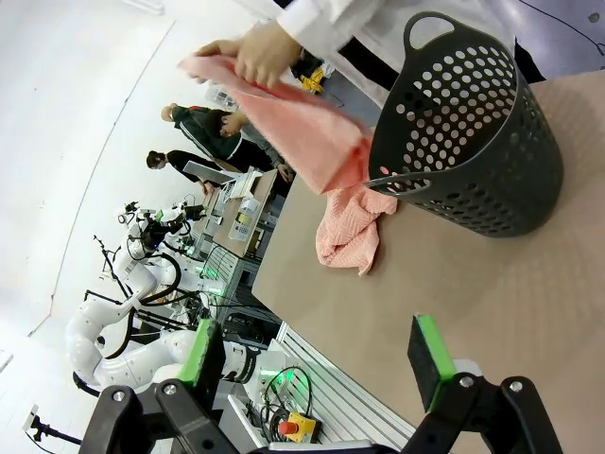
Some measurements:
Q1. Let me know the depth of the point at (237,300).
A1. 229.6cm

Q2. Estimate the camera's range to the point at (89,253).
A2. 369.6cm

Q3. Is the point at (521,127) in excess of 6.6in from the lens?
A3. yes

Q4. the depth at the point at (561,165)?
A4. 35.7cm

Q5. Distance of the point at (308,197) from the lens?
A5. 112.4cm

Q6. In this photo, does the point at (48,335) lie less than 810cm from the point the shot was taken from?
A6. yes

